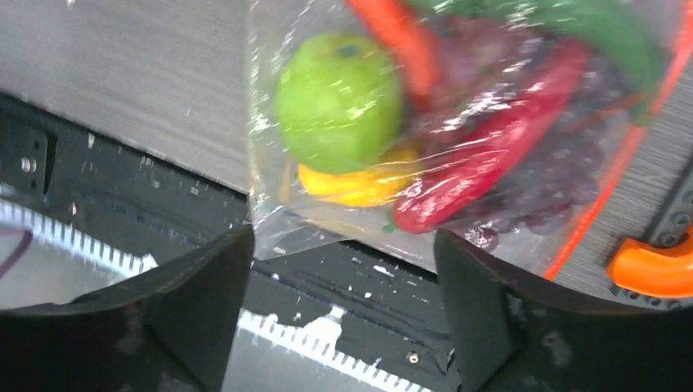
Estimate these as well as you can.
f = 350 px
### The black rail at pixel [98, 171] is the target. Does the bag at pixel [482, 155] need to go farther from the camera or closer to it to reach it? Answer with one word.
farther

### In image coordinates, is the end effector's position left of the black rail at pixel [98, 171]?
no

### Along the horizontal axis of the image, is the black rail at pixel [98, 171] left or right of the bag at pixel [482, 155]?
left

